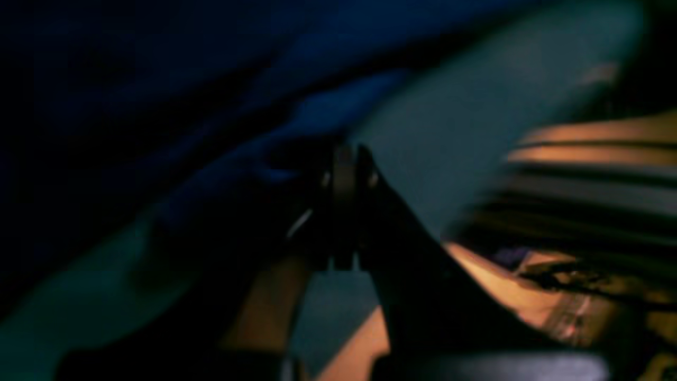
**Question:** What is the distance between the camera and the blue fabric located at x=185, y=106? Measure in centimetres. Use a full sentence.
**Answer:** The distance from the camera to the blue fabric located at x=185, y=106 is 9.7 centimetres.

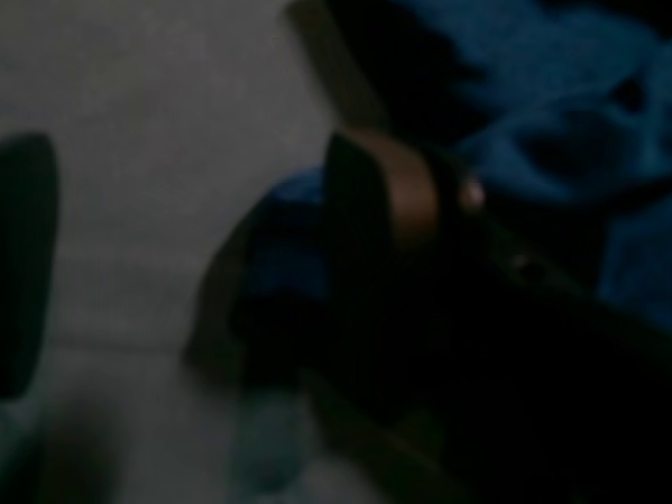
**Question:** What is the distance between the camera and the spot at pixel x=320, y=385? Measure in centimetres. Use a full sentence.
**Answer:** The distance from the camera to the spot at pixel x=320, y=385 is 16.4 centimetres.

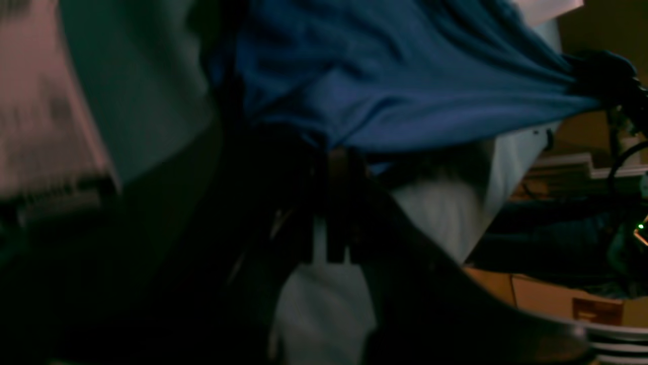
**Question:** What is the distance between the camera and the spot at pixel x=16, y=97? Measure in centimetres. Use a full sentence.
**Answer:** The distance from the camera to the spot at pixel x=16, y=97 is 11.6 centimetres.

